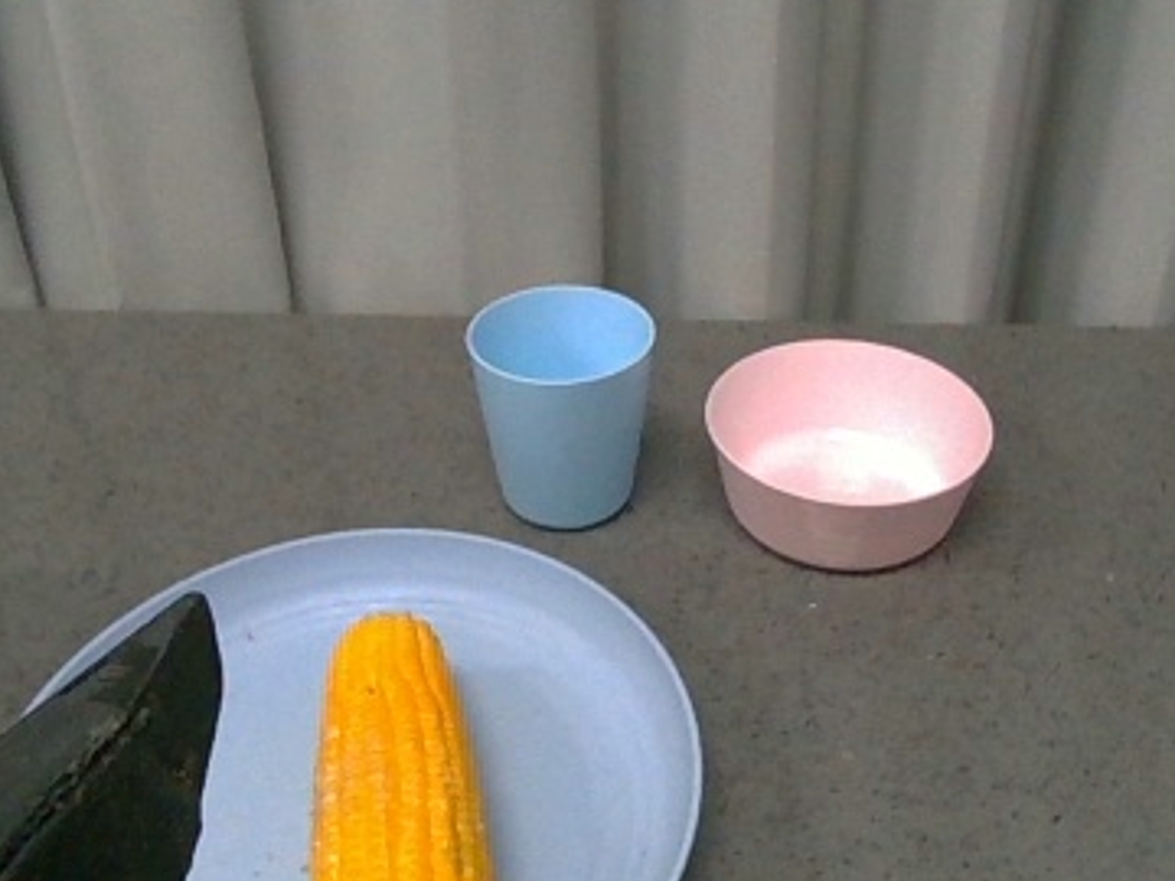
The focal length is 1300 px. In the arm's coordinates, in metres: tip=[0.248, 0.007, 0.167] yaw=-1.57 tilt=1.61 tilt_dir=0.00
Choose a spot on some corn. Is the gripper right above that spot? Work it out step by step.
Corn: at (399, 846)
Going straight down, the gripper lands: below the picture
Error right in the picture ~ -0.076 m
Error up in the picture ~ 0.173 m
Picture right, in the arm's axes = (cos(yaw), sin(yaw)) = (cos(-1.57), sin(-1.57)) = (0.001, -1.000)
Picture up, in the arm's axes = (-sin(yaw), cos(yaw)) = (1.000, 0.001)
Move = error right * picture right + error up * picture up = -0.076 * (0.001, -1.000) + 0.173 * (1.000, 0.001) = (0.173, 0.076) m
Goal = tip + move = (0.248, 0.007) + (0.173, 0.076) = (0.421, 0.083) m
Length of the move = sqrt(0.173**2 + 0.076**2) = 0.189 m
Lined up (within 0.02 m)? 0.189 >= 0.02, so no
